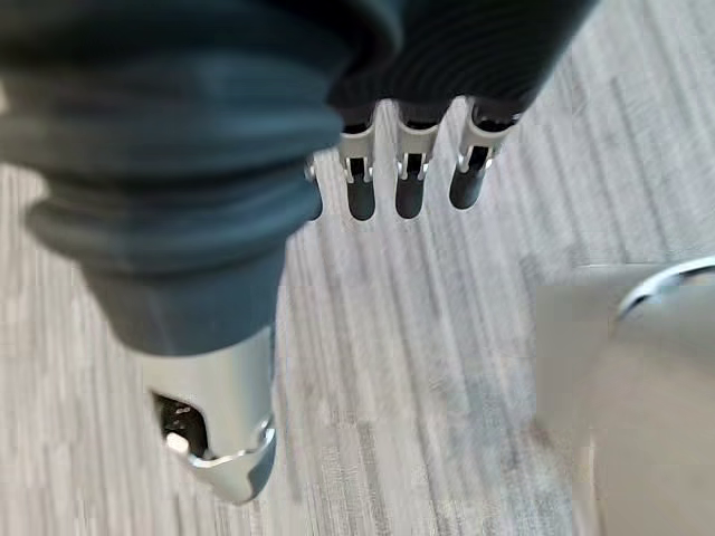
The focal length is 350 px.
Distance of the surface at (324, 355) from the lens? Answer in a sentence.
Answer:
The surface at (324, 355) has a depth from the camera of 68.3 centimetres.
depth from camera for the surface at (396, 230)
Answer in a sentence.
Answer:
Looking through the camera, the surface at (396, 230) is about 63.5 centimetres away.
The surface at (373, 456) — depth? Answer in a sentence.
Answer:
The surface at (373, 456) sits 63.6 centimetres from the camera.
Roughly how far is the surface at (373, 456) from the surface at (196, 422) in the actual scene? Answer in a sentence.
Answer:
A string stretched from the surface at (373, 456) to the surface at (196, 422) would measure 64.2 centimetres.
